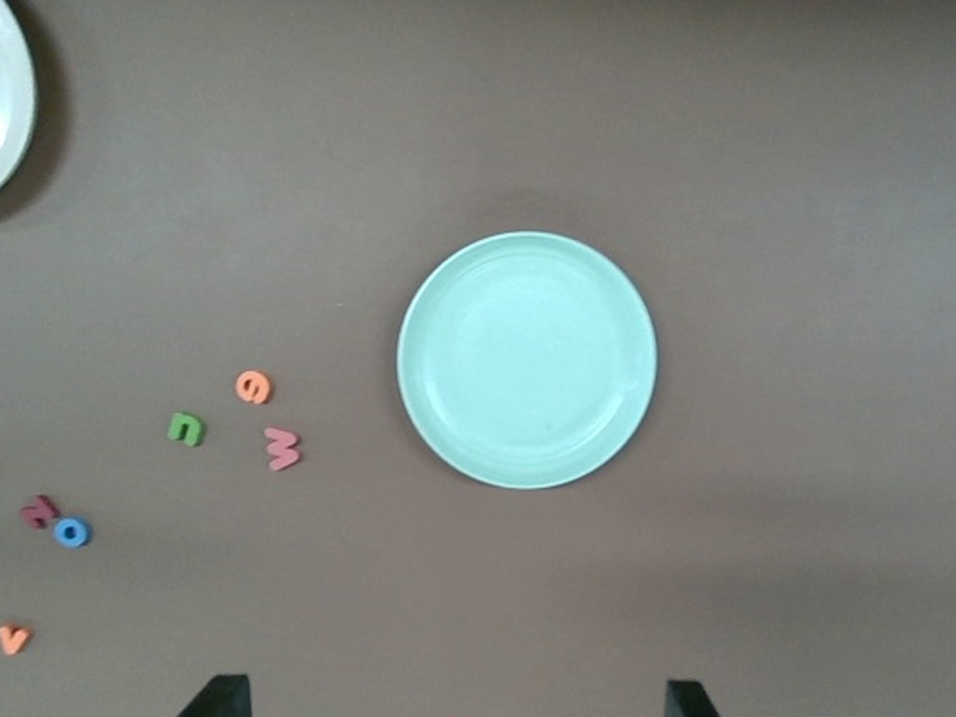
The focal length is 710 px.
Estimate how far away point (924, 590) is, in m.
0.598
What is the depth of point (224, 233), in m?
0.554
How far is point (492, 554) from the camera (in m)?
0.596
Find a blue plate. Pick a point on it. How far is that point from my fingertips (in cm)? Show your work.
Where the fingertips would meet: at (464, 696), depth ≈ 16.4 cm
Blue plate: at (528, 337), depth ≈ 56.2 cm
Forward = object depth − fingertip depth = 56.2 − 16.4 = 39.8 cm
Right of the fingertips ≈ 2.5 cm
Down from the fingertips ≈ -14.1 cm
Total distance = √(forward² + right² + down²) = √(39.8² + 2.5² + (-14.1)²) = 42.3 cm
